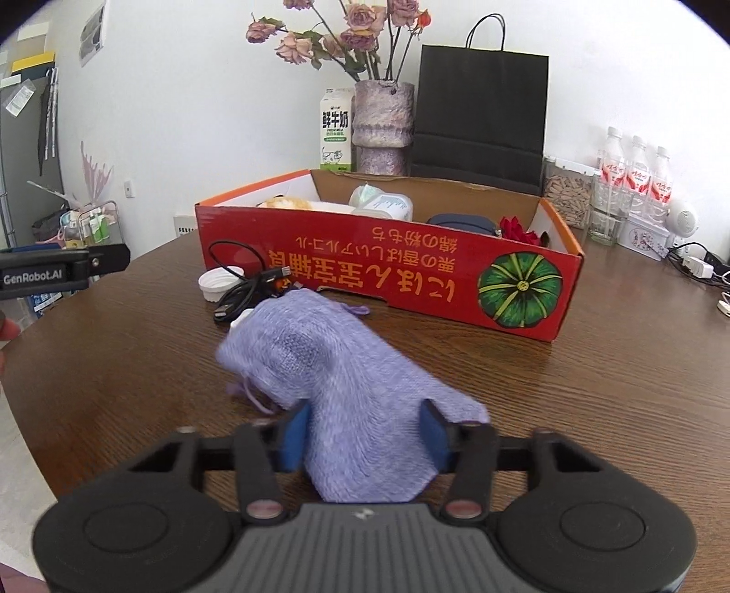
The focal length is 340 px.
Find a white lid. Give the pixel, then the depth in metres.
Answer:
(215, 283), 0.272 metres

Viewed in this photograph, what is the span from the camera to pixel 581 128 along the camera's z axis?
522 millimetres

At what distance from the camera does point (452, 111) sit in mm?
547

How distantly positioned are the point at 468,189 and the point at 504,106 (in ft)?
0.926

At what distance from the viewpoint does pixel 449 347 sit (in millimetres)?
229

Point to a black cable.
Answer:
(247, 292)

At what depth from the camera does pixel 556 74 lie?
0.480 m

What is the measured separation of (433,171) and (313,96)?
0.421 m

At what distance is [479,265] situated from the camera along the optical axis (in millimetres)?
221

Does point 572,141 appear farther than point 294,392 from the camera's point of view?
Yes

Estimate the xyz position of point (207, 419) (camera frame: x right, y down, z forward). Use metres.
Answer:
(-0.088, 0.050, 0.170)

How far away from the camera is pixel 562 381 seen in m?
0.198

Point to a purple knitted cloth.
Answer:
[338, 379]

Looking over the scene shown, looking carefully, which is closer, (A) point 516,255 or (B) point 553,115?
(A) point 516,255

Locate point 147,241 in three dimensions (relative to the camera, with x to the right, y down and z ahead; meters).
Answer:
(-1.063, -0.428, 1.366)

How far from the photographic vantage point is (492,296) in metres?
0.230

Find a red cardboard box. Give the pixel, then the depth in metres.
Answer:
(388, 274), 0.252 metres

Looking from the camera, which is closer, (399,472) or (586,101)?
(399,472)

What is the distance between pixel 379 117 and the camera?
0.596m

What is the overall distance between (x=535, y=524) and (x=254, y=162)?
1.093 metres

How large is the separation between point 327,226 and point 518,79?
537mm
